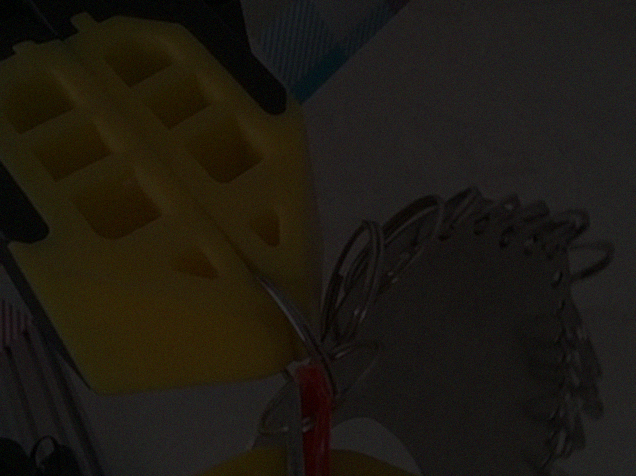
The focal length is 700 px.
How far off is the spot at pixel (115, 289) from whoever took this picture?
The estimated depth of the spot at pixel (115, 289) from the camera is 3.6 inches.

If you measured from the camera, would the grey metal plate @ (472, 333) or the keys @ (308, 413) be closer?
Between the grey metal plate @ (472, 333) and the keys @ (308, 413), the one closer to the camera is the keys.

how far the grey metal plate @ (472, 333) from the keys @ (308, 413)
The vector from the grey metal plate @ (472, 333) to the keys @ (308, 413) has a length of 3.0 inches.

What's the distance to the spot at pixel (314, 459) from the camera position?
Along the camera's viewing axis, the spot at pixel (314, 459) is 3.0 inches out.

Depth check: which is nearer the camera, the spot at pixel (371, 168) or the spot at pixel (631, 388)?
Comparing how far the spot at pixel (371, 168) and the spot at pixel (631, 388) are from the camera, the nearer is the spot at pixel (631, 388).

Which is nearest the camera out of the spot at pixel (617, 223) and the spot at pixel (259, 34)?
When the spot at pixel (617, 223) and the spot at pixel (259, 34) are compared by distance to the camera, the closer is the spot at pixel (617, 223).

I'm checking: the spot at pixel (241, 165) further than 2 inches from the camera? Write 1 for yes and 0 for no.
1

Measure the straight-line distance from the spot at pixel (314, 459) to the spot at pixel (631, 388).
Going straight from the spot at pixel (314, 459) to the spot at pixel (631, 388) covers 17.6 inches.

